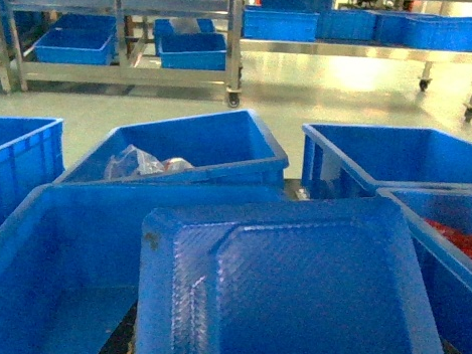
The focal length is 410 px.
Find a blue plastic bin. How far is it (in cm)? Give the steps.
Location: (287, 319)
Edges: (136, 316), (430, 315)
Size in the image = √((430 − 136)² + (316 − 315)²) = 294 px
Actual size ≈ 4.7 cm
Depth = focal length × actual size / size in the image = 410 × 4.7 / 294 = 6.6 cm
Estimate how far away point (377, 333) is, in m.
0.064
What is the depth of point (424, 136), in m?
1.026
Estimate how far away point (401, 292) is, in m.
0.065
